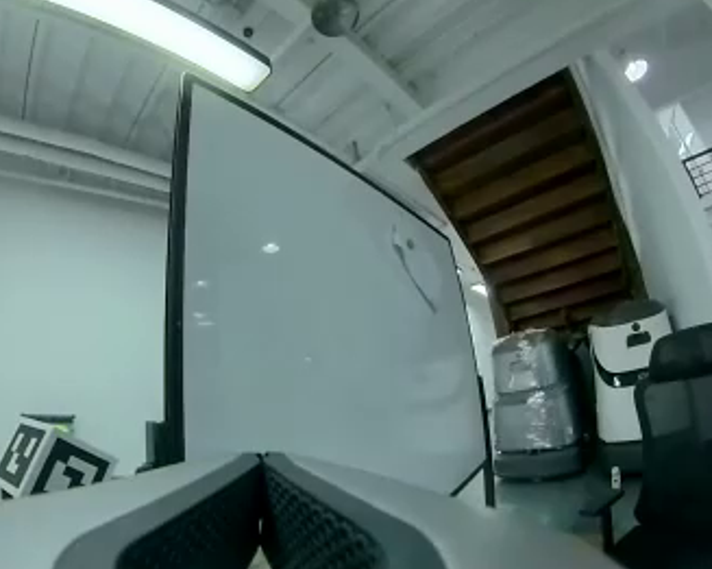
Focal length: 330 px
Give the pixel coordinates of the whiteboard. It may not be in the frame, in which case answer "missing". 303,328
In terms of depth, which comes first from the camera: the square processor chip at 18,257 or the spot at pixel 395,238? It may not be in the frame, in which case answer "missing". missing
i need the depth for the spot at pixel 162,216 Somewhere near 2.09 metres.
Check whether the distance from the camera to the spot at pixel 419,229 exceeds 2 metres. No
